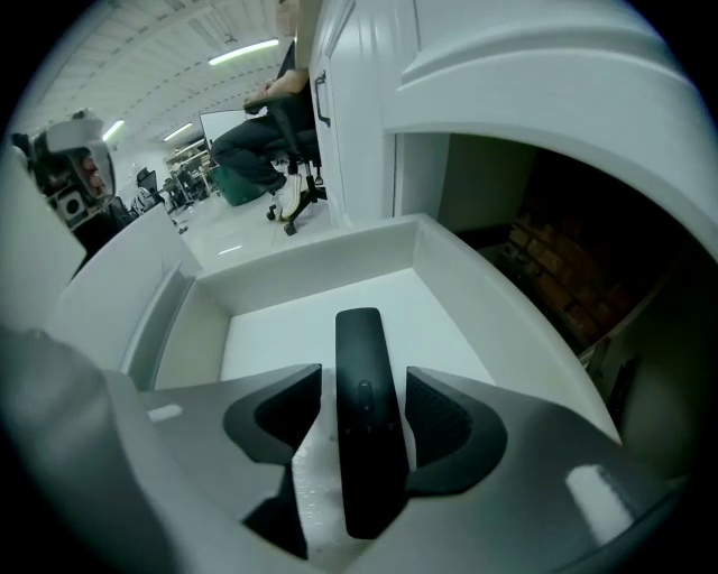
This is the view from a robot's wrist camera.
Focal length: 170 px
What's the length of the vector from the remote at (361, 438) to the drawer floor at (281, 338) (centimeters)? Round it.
10 centimeters

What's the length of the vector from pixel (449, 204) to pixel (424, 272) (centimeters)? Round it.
10 centimeters

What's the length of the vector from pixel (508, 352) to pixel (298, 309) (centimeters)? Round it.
18 centimeters

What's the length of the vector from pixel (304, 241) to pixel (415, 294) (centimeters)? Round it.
12 centimeters

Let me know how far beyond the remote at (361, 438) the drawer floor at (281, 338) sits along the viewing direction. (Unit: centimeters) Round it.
6 centimeters

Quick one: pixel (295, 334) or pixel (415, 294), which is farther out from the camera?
pixel (415, 294)

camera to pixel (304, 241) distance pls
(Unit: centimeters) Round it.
14 centimeters

